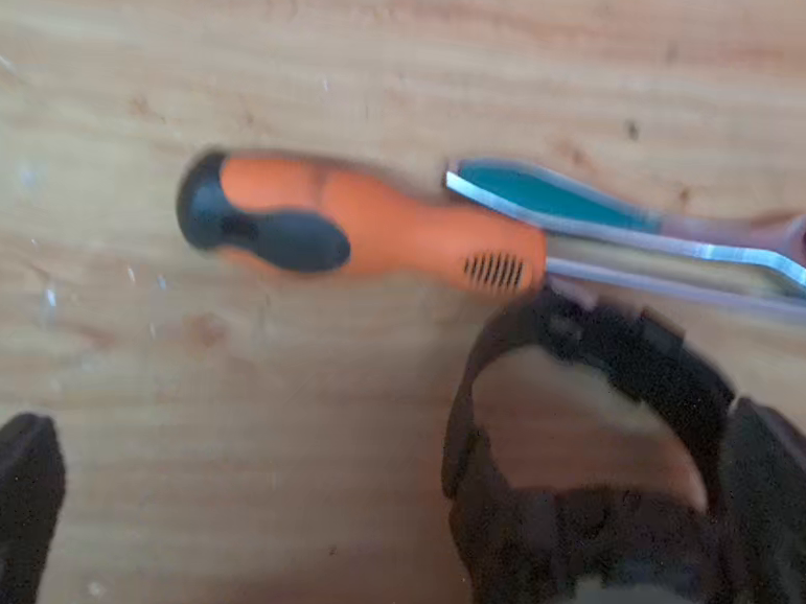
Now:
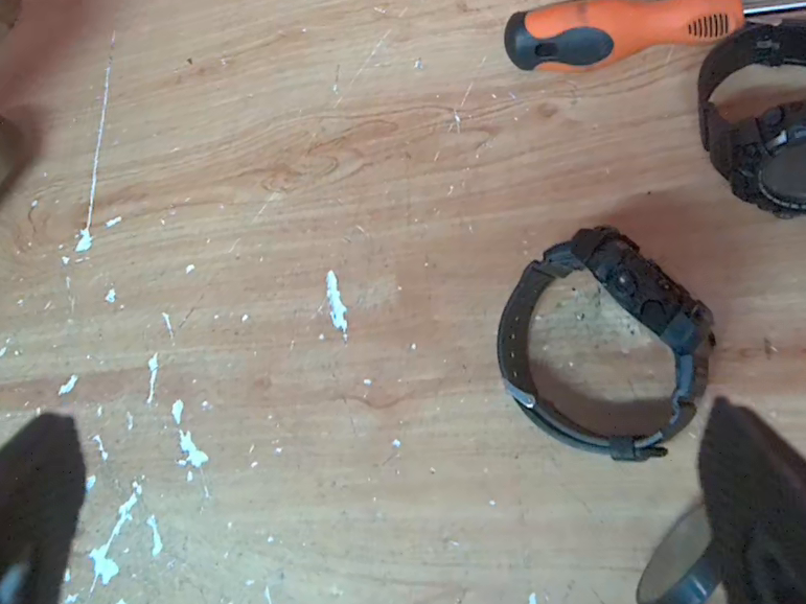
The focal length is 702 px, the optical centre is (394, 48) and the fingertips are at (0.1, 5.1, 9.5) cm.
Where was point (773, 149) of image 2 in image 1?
[576, 579]
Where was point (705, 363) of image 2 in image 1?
out of view
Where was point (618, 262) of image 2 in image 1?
out of view
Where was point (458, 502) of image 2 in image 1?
out of view
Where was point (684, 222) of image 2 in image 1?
out of view
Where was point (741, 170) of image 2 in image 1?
[512, 595]
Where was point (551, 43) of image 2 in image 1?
[253, 220]
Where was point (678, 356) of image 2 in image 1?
out of view
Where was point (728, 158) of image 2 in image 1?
[490, 555]
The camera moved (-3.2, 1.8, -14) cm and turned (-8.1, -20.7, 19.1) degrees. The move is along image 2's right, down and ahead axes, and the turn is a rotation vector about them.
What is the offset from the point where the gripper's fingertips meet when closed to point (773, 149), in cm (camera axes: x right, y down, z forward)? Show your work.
Same point in image 1: (576, 579)
Lens distortion: small
Without the rotation = (576, 579) rotated by (8.1, 20.7, -19.1) degrees = (1035, 394)
Disparity in x = 1035 - 773 = 262 px
Pixels from centre = 1035 - 394 = 641 px
Depth = (focal length * move right - pixels from centre * move ahead) / disparity = (702 * (-3.2) - 641 * (-14)) / 262 = (-2246.4 - (-8974)) / 262 = 6727.6 / 262 = 25.7 cm
Right of the camera ≈ 13.9 cm
Down from the camera ≈ 3.4 cm
From the fingertips = (right, down, depth) - fingertips = (13.9, 3.4, 25.7) - (0.1, 5.1, 9.5) = (13.8, -1.7, 16.2) cm
Between the fingers? no
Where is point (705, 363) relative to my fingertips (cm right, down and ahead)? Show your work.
Same point in image 1: out of view, so can't triangulate
Depth ≈ 25.6 cm
Right of the camera ≈ 11.4 cm
Down from the camera ≈ 10.7 cm
From the fingertips = (right, down, depth) - fingertips = (11.4, 10.7, 25.6) - (0.1, 5.1, 9.5) = (11.3, 5.6, 16.1) cm
Between the fingers? no
